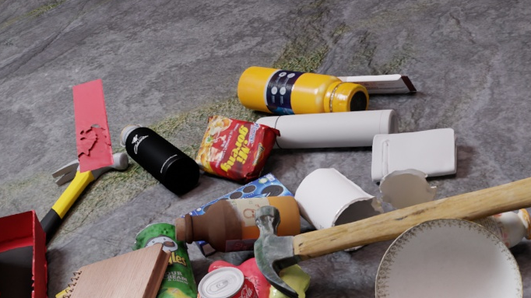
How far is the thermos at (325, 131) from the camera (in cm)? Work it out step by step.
Edge pixels: (256, 122), (394, 114)
Real size parallel to the image plane ≈ 21.3 cm
Size in the image = √((394 - 256)² + (122 - 114)²) = 138 px
Focal length ≈ 710 px
Depth = focal length × real size / size in the image = 710 × 21.3 / 138 = 109.6 cm
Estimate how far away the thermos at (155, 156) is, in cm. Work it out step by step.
Edge pixels: (122, 131), (196, 186)
Real size parallel to the image plane ≈ 15.3 cm
Size in the image = √((196 - 122)² + (186 - 131)²) = 92 px
Depth = focal length × real size / size in the image = 710 × 15.3 / 92 = 118.1 cm
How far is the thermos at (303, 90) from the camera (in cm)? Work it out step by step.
Edge pixels: (237, 86), (368, 103)
Real size parallel to the image plane ≈ 21.9 cm
Size in the image = √((368 - 237)² + (103 - 86)²) = 132 px
Depth = focal length × real size / size in the image = 710 × 21.9 / 132 = 117.8 cm
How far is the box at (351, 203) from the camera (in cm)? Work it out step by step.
Edge pixels: (297, 204), (426, 176)
Real size parallel to the image plane ≈ 16.6 cm
Size in the image = √((426 - 297)² + (204 - 176)²) = 132 px
Depth = focal length × real size / size in the image = 710 × 16.6 / 132 = 89.3 cm
